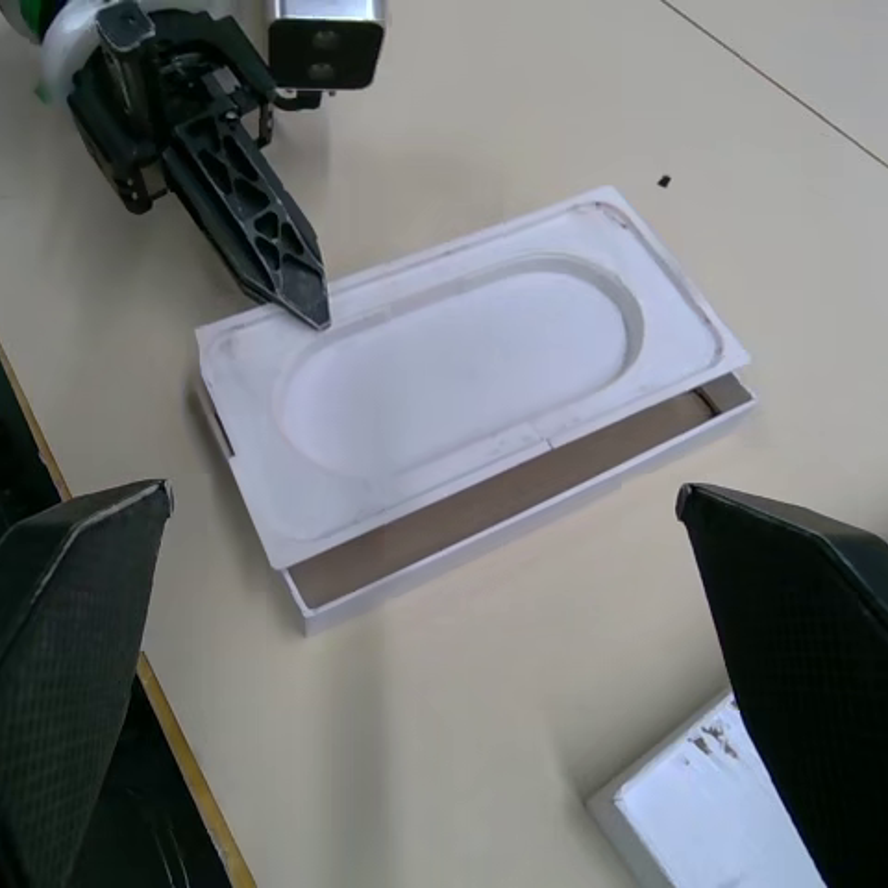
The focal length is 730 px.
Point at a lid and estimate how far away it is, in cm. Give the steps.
Position in the image: (468, 356)
Edges: (233, 452), (676, 265)
Apparent size = √((676 - 233)² + (452 - 265)²) = 481 px
True size ≈ 16.7 cm
Depth = focal length · true size / apparent size = 730 · 16.7 / 481 = 25.3 cm
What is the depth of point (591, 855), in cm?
19.9
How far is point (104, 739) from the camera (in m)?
0.076
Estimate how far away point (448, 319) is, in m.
0.253
